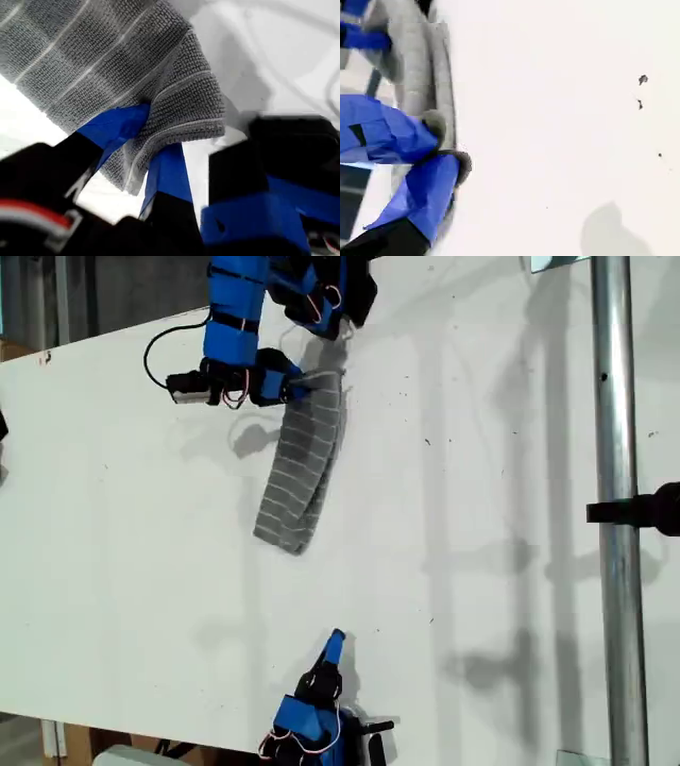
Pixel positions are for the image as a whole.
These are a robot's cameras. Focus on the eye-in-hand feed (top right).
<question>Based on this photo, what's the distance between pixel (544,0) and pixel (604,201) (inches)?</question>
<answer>That's roughly 4.6 in.</answer>
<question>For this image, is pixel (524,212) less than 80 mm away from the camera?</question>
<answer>No.</answer>
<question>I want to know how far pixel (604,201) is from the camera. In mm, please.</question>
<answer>Close to 143 mm.</answer>
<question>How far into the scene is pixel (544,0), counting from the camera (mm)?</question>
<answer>Depth: 220 mm.</answer>
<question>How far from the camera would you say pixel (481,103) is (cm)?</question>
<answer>27.3 cm, roughly.</answer>
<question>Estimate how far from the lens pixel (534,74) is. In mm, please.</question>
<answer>Its depth is about 211 mm.</answer>
